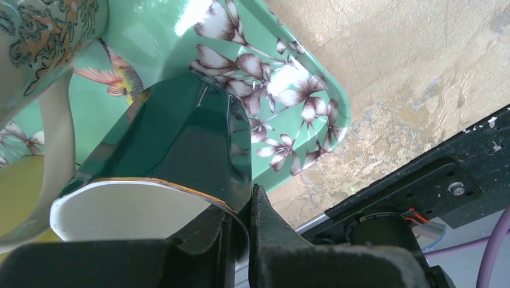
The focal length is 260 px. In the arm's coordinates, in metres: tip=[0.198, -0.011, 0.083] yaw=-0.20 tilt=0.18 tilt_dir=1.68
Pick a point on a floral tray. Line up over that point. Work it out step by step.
Floral tray: at (288, 90)
Where the gripper would land: (253, 119)
Error right in the image ≈ 0.026 m
Error up in the image ≈ 0.026 m
Image right, in the arm's axes = (cos(yaw), sin(yaw)) = (cos(-0.20), sin(-0.20)) = (0.980, -0.199)
Image up, in the arm's axes = (-sin(yaw), cos(yaw)) = (0.199, 0.980)
Move = error right × image right + error up × image up = 0.026 × (0.980, -0.199) + 0.026 × (0.199, 0.980) = (0.031, 0.020) m
New position = tip + move = (0.198, -0.011) + (0.031, 0.020) = (0.229, 0.009) m
Distance to move = √(0.031² + 0.020²) = 0.037 m
Lined up before moving (within 0.02 m)? 0.037 ≥ 0.02, so no
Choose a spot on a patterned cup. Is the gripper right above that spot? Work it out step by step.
Patterned cup: at (47, 35)
Where the gripper would land: (253, 119)
Error right in the image ≈ -0.077 m
Error up in the image ≈ 0.080 m
Image right, in the arm's axes = (cos(yaw), sin(yaw)) = (cos(-0.20), sin(-0.20)) = (0.980, -0.199)
Image up, in the arm's axes = (-sin(yaw), cos(yaw)) = (0.199, 0.980)
Move = error right × image right + error up × image up = -0.077 × (0.980, -0.199) + 0.080 × (0.199, 0.980) = (-0.060, 0.094) m
New position = tip + move = (0.198, -0.011) + (-0.060, 0.094) = (0.138, 0.083) m
Distance to move = √((-0.060)² + 0.094²) = 0.112 m
Lined up (within 0.02 m)? 0.112 ≥ 0.02, so no
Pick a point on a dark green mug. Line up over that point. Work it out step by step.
Dark green mug: at (180, 137)
Where the gripper would land: (253, 119)
Error right in the image ≈ -0.027 m
Error up in the image ≈ 0.042 m (measured in the arm's xy plane; from this camera angle, the point appears below the landing spot)
Image right, in the arm's axes = (cos(yaw), sin(yaw)) = (cos(-0.20), sin(-0.20)) = (0.980, -0.199)
Image up, in the arm's axes = (-sin(yaw), cos(yaw)) = (0.199, 0.980)
Move = error right × image right + error up × image up = -0.027 × (0.980, -0.199) + 0.042 × (0.199, 0.980) = (-0.018, 0.047) m
New position = tip + move = (0.198, -0.011) + (-0.018, 0.047) = (0.180, 0.036) m
Distance to move = √((-0.018)² + 0.047²) = 0.050 m
Lined up before moving (within 0.02 m)? 0.050 ≥ 0.02, so no
